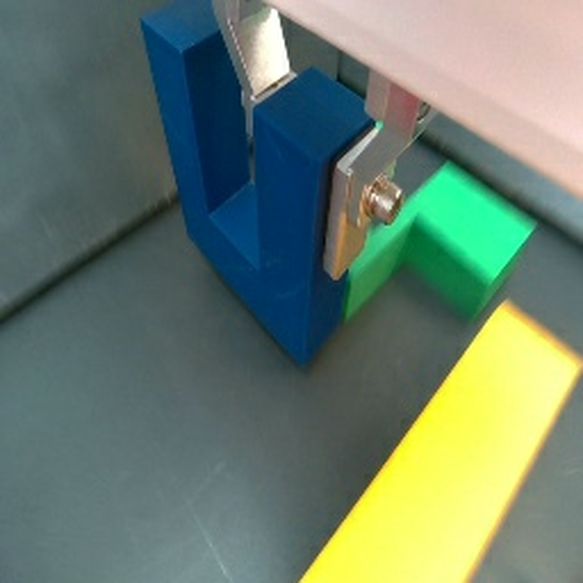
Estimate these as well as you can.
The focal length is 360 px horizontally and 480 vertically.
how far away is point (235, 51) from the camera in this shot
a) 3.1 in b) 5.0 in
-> b
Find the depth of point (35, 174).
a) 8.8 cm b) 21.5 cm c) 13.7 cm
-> b
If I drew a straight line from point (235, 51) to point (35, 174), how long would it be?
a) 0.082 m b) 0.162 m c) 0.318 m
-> b
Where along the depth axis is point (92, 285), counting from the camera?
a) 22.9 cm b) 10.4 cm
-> a
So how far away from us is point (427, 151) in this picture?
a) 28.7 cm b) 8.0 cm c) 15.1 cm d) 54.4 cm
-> a
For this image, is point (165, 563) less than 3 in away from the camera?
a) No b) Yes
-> a
